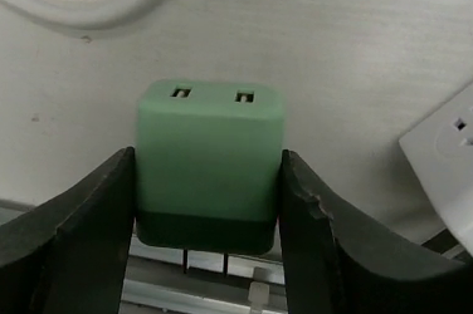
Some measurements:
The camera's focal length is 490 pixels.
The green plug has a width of 3.8 cm.
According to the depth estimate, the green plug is 12.8 cm from the camera.
